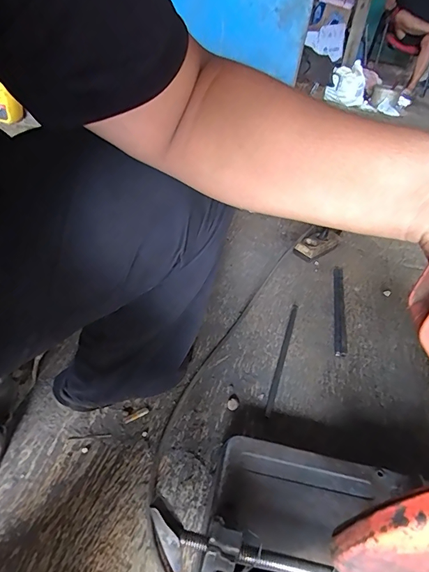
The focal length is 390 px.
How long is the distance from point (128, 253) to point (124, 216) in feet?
0.12

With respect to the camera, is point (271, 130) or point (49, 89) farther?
point (271, 130)

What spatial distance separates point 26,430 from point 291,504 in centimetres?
41.2

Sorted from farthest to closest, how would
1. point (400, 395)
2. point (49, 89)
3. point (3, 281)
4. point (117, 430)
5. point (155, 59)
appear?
1. point (400, 395)
2. point (117, 430)
3. point (3, 281)
4. point (155, 59)
5. point (49, 89)

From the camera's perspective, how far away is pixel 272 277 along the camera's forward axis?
967 millimetres

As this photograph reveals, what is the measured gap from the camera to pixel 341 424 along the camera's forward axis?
0.66m

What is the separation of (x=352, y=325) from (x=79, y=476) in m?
0.61

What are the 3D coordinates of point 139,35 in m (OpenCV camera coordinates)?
(-0.047, -0.157, 0.247)

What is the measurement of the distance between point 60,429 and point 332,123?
590 mm

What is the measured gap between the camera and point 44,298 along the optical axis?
0.40 m

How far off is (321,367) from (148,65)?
64.0 cm

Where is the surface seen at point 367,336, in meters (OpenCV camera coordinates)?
(0.334, 0.110, 0.834)

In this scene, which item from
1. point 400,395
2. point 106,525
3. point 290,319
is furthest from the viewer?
point 290,319

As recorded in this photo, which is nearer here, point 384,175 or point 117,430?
point 384,175

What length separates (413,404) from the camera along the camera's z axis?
0.70 meters

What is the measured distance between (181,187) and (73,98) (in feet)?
0.42

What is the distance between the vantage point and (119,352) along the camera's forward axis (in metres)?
0.50

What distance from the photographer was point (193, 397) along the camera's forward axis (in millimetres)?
689

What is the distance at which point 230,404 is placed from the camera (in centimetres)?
67.4

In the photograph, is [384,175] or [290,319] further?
[290,319]

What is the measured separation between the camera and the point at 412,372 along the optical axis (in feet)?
2.53

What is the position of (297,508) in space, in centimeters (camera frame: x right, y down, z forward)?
(10.8, 28.8, 49.6)

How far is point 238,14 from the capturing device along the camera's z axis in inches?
53.60
